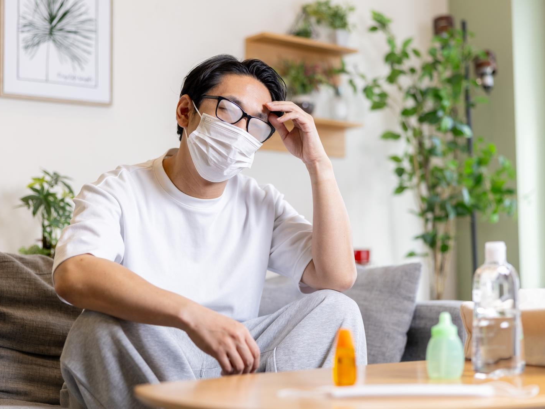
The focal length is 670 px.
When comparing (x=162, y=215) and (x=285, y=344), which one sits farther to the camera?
(x=162, y=215)

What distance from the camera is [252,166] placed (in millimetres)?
3052

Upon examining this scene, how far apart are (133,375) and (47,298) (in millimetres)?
722

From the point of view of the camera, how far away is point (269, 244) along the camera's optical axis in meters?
1.77

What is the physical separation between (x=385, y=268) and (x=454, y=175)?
4.54ft

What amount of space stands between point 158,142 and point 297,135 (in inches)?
47.7

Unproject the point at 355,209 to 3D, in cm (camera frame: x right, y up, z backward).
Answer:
(42, -3, -339)

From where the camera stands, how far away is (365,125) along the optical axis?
3474 millimetres

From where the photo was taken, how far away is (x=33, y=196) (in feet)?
7.64

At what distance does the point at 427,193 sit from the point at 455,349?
257 centimetres

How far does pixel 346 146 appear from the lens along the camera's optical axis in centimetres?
338

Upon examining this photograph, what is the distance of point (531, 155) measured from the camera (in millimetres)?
3463

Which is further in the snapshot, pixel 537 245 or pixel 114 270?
pixel 537 245

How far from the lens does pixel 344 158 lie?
3362 mm

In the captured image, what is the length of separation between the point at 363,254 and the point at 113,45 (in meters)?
1.34

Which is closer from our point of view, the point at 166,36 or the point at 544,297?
the point at 544,297

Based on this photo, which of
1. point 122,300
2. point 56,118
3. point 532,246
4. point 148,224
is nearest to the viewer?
point 122,300

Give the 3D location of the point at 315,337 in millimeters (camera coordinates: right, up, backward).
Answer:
(84, -263, -1326)

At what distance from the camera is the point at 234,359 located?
114cm

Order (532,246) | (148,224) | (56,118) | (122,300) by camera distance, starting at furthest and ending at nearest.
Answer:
(532,246), (56,118), (148,224), (122,300)

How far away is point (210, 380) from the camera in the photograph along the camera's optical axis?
3.31 ft

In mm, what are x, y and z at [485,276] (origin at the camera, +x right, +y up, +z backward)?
(356, -120, -1114)

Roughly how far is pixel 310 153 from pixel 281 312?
16.5 inches
